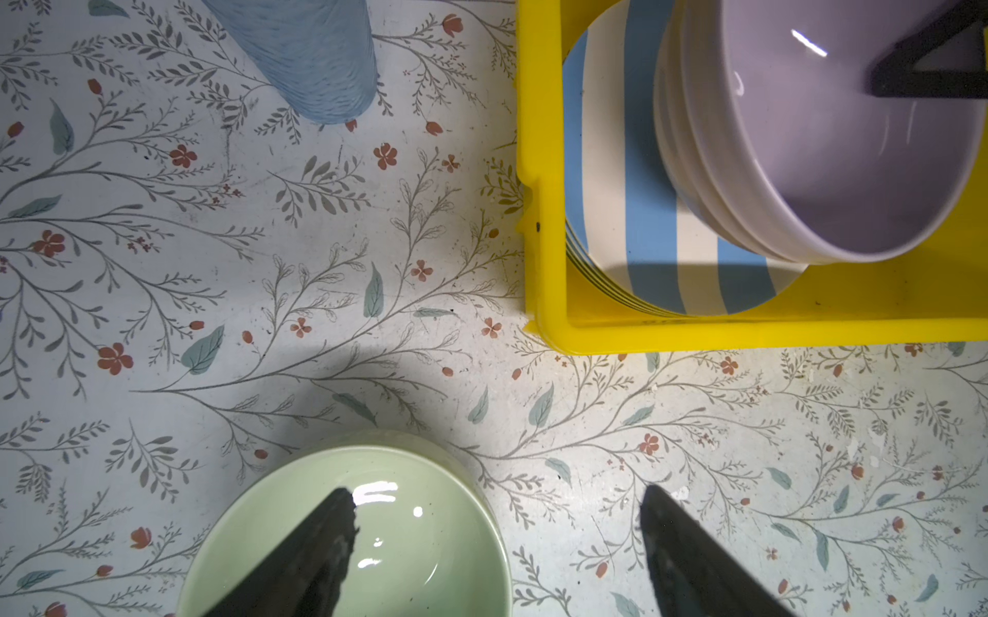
does the gripper need to shift right to line up with the pale green bowl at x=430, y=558
[a] No
[b] Yes
[a] No
To line the hand up with the blue tumbler, how far left or right, and how far up or down?
[a] right 8.7 cm, then down 12.0 cm
[b] right 8.7 cm, then up 12.0 cm
[c] left 8.7 cm, then up 12.0 cm
[d] left 8.7 cm, then down 12.0 cm
[c] left 8.7 cm, then up 12.0 cm
Vertically, in the gripper's view, how far is the blue-white striped plate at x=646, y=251 from the jaws' center line, in cm?
up 1.9 cm
would 3 cm of forward travel leave the gripper short of the pale green bowl
[a] No
[b] Yes
[b] Yes
Operator check: the blue-white striped plate left or right of TCP?
[a] left
[b] right
[b] right
Could you estimate how far the blue tumbler is from the camera?
[a] 16.5 cm
[b] 8.5 cm
[a] 16.5 cm
Looking at the wrist feed, should the fingers be moved up or down to point at the pale green bowl?
[a] down
[b] up
[a] down
